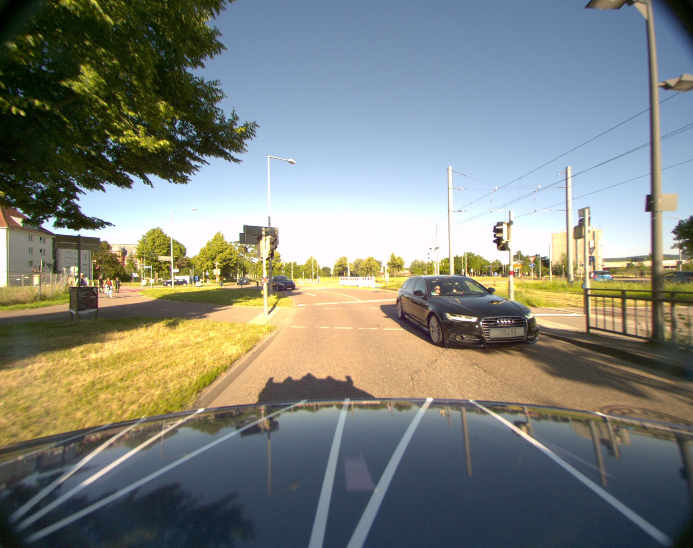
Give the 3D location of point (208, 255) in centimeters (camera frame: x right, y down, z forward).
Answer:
(-3128, -483, 5479)

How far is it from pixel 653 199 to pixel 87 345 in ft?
39.2

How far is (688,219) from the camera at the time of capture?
28.2m

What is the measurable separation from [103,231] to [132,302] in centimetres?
1013

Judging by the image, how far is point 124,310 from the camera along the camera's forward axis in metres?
12.3

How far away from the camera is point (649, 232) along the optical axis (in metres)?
4.18

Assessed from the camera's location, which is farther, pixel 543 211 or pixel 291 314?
pixel 543 211

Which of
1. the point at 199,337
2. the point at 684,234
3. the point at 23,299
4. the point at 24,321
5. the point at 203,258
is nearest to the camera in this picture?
the point at 199,337

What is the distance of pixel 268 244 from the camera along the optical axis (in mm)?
9301

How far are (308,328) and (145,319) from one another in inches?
283

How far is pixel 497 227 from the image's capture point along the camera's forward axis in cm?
824

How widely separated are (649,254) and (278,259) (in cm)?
7681

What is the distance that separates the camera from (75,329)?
26.2 ft

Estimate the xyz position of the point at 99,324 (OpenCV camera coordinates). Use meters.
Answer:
(-8.76, 1.69, 8.56)

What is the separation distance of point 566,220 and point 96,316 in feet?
85.9

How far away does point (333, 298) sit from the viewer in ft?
53.8

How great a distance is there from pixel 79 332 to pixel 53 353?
291 centimetres

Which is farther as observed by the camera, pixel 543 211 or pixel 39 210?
pixel 543 211

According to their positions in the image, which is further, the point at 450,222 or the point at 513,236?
the point at 450,222

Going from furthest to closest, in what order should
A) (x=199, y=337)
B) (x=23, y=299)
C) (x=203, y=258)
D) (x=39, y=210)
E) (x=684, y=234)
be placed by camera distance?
(x=203, y=258) > (x=684, y=234) > (x=23, y=299) > (x=39, y=210) > (x=199, y=337)

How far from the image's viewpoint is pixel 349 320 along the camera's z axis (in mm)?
8721

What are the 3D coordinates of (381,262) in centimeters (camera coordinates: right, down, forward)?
(497, -211, 3547)

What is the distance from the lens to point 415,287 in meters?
7.06
